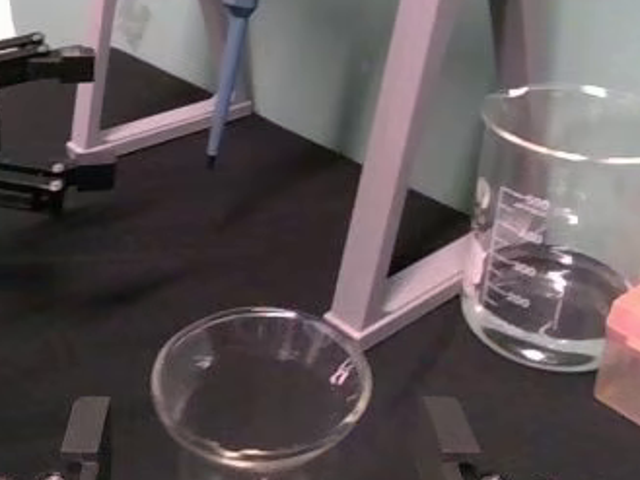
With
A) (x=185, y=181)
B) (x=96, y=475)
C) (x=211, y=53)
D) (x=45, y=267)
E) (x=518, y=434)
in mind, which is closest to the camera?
(x=96, y=475)

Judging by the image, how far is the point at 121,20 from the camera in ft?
2.571

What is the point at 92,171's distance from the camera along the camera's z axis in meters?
0.331

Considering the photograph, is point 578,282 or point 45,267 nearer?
point 578,282

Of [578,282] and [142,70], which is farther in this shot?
[142,70]

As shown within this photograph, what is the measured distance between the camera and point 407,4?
339mm

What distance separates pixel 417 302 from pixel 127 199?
22.0 cm

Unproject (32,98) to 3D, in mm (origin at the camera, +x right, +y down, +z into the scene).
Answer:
(-268, -132, 681)

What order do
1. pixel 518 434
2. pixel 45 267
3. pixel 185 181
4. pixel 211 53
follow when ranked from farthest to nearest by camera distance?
pixel 211 53 > pixel 185 181 > pixel 45 267 > pixel 518 434

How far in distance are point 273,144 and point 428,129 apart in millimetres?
139

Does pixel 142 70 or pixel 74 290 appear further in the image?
pixel 142 70

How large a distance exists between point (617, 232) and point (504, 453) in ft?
0.353

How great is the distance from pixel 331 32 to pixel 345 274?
0.241 meters

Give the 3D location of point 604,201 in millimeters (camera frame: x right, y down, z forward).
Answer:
(119, -17, 339)

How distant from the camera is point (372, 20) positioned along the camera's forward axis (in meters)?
0.528

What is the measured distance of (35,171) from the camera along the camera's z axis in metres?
0.320

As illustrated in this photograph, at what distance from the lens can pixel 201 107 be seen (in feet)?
2.084

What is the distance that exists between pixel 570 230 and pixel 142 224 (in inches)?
10.48

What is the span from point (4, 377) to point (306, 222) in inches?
8.49

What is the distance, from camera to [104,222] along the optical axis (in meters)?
0.490

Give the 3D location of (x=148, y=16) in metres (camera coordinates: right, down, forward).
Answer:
(-0.173, -0.226, 0.746)

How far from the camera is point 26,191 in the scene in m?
0.321

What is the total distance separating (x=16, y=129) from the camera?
24.43 inches
